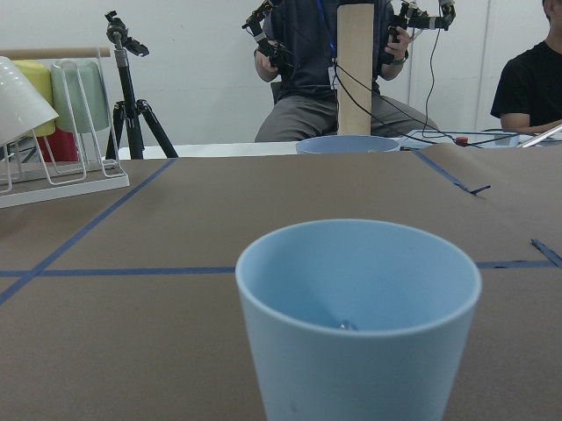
> Please report the distance between the lens and point (352, 117). (Unit: cm)
123.4 cm
> Please report the distance between the lens and point (537, 342). (Unit: cm)
22.3 cm
> Please report the distance between the lens and point (183, 205). (Unit: cm)
46.2 cm
> Please report the distance between the lens and point (450, 204). (Unit: cm)
42.9 cm
> Please report the distance between the lens and point (443, 202). (Unit: cm)
43.9 cm
> Please report the distance between the lens and point (405, 360). (Unit: cm)
10.3 cm
> depth from camera for point (192, 74)
(Unit: cm)
239.0 cm
